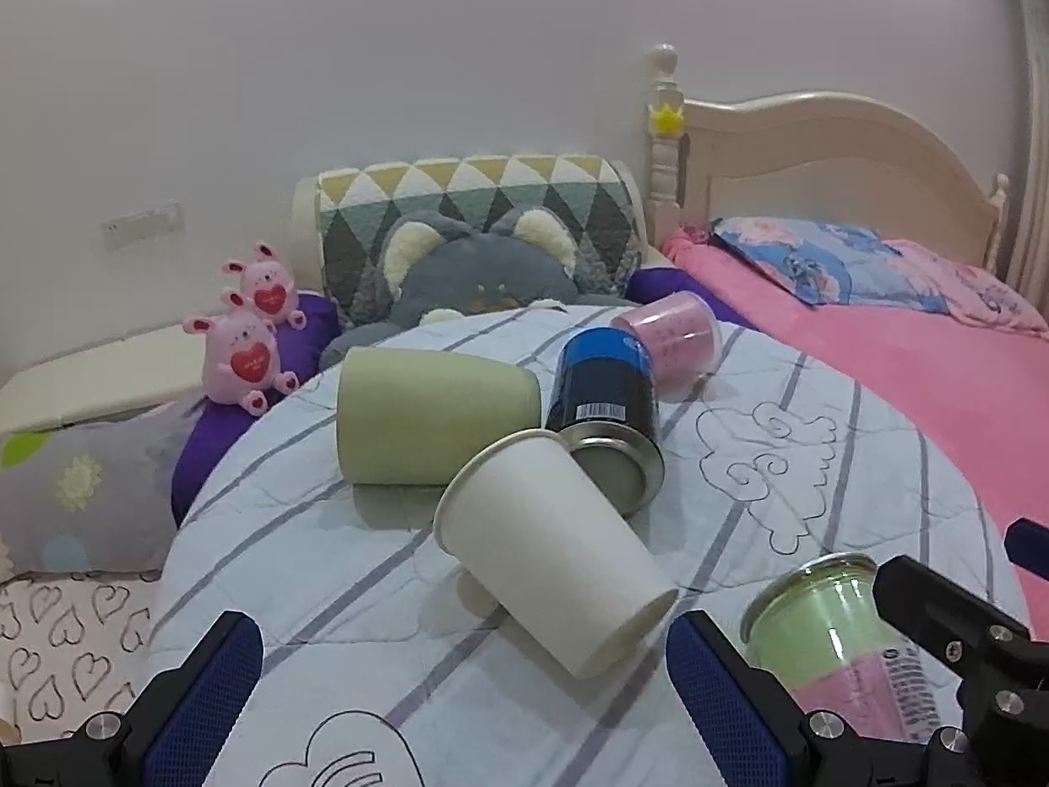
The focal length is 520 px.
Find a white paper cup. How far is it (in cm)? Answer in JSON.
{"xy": [525, 521], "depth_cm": 19.5}
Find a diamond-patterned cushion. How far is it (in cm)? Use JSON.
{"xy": [582, 190], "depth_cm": 96.3}
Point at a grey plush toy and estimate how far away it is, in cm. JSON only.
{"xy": [441, 270], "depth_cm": 88.1}
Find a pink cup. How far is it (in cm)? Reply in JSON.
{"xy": [681, 331], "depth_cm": 34.0}
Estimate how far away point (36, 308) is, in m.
1.10
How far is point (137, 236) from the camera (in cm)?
105.0
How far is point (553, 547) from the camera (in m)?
0.19
